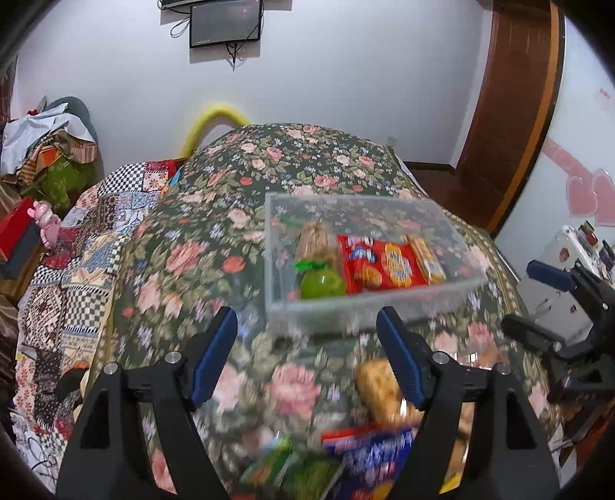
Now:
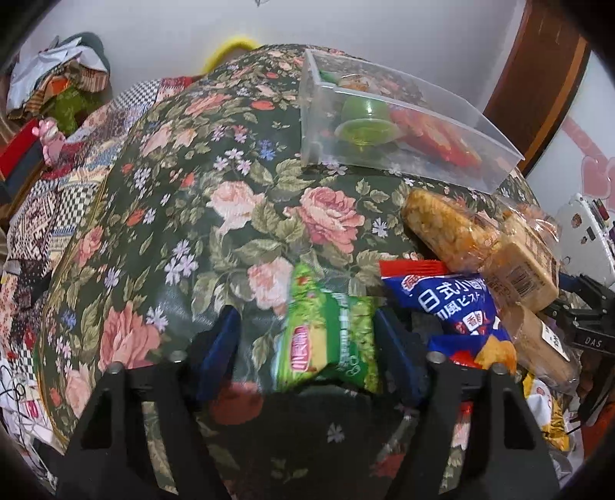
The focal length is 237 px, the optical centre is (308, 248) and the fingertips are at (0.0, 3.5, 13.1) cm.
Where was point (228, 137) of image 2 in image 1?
[208, 317]
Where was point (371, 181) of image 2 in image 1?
[328, 350]
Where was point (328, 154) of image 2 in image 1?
[292, 326]
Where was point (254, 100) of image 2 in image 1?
[226, 257]
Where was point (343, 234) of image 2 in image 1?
[304, 404]
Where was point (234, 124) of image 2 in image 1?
[211, 298]
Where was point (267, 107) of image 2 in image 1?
[238, 266]
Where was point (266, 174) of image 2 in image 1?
[245, 352]
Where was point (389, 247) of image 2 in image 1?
[339, 408]
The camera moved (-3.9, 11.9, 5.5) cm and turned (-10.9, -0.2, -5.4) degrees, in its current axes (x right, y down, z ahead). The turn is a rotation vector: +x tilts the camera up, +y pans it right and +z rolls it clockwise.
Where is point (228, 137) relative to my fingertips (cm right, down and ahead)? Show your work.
Same point in image 1: (208, 317)
Lens distortion: too large to triangulate
Depth by eye: about 19.4 cm
Right of the camera: about -7.4 cm
Down from the camera: about -10.3 cm
Offset = (right, down, depth) - fingertips = (-7.4, -10.3, 19.4) - (0.0, 3.5, 13.1) = (-7.4, -13.8, 6.3) cm
Would closing now pinch that exact spot? no
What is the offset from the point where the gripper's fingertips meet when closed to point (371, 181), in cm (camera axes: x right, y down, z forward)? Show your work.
Same point in image 1: (328, 350)
Lens distortion: too large to triangulate
Depth by eye: about 19.2 cm
Right of the camera: about 5.4 cm
Down from the camera: about -5.7 cm
Offset = (right, down, depth) - fingertips = (5.4, -5.7, 19.2) - (0.0, 3.5, 13.1) = (5.4, -9.2, 6.1) cm
Would closing now pinch that exact spot? no
